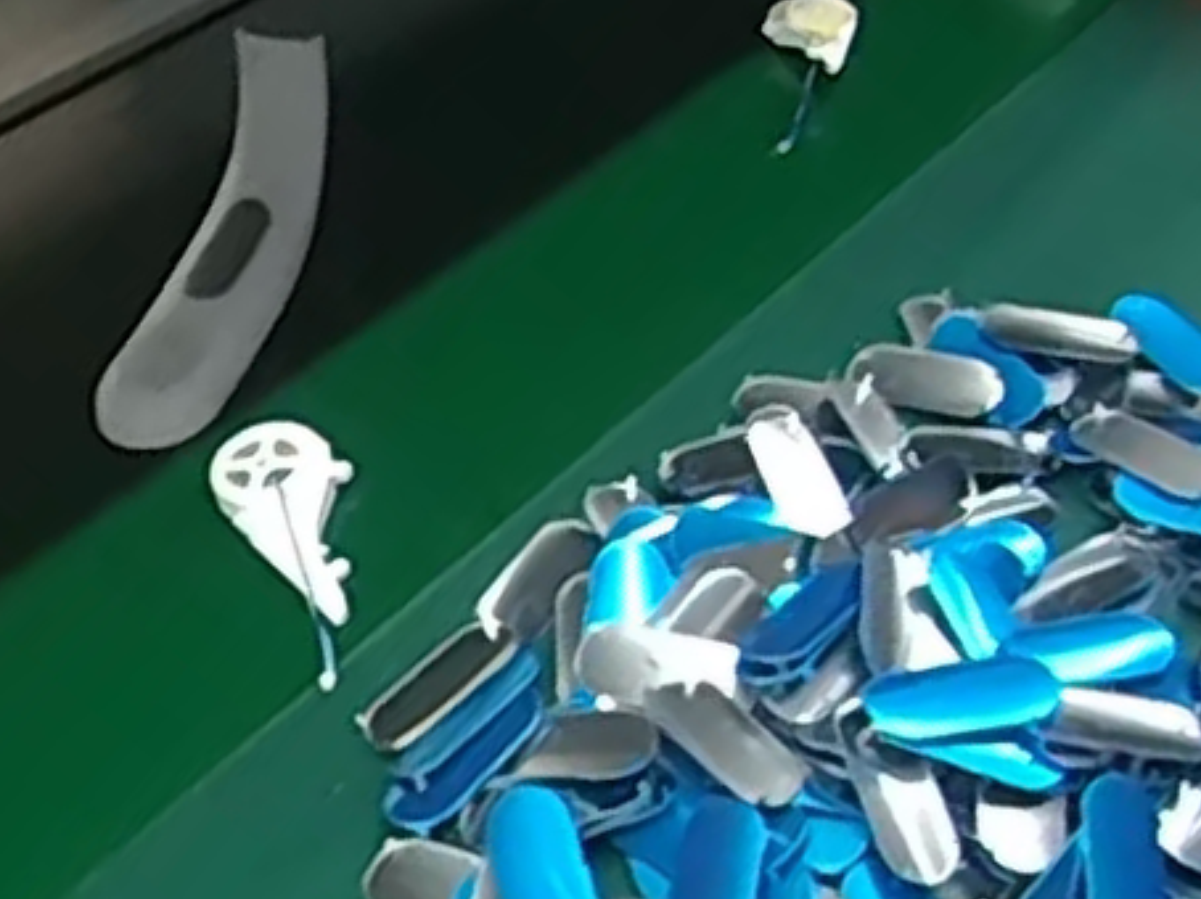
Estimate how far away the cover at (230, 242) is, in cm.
69.6
